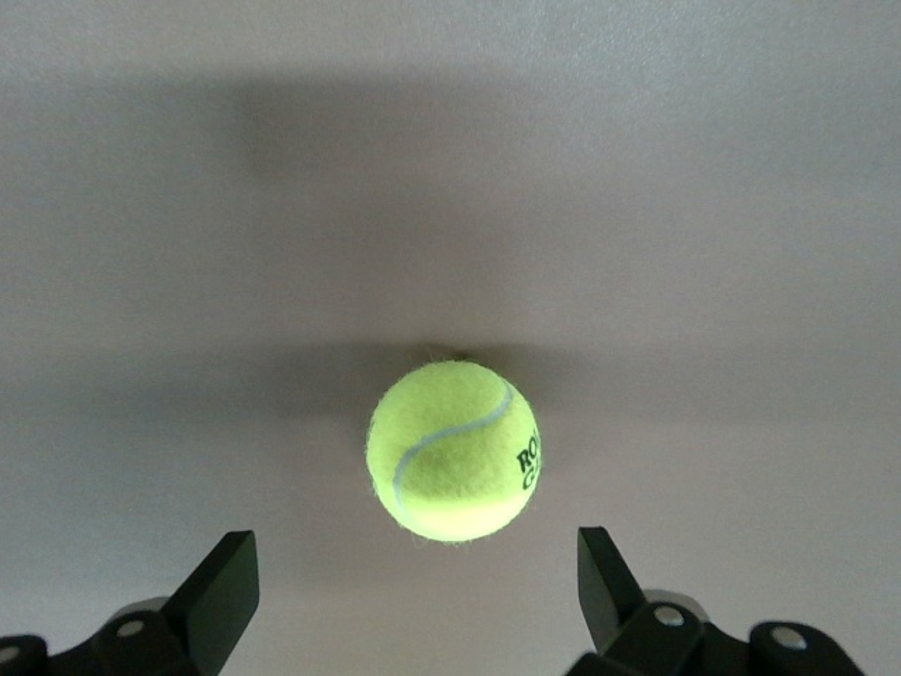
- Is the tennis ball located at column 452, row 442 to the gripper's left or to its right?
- Right
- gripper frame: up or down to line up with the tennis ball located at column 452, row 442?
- Up
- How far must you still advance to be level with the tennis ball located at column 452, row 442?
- ~1.0 in
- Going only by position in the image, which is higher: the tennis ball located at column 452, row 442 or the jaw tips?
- The tennis ball located at column 452, row 442
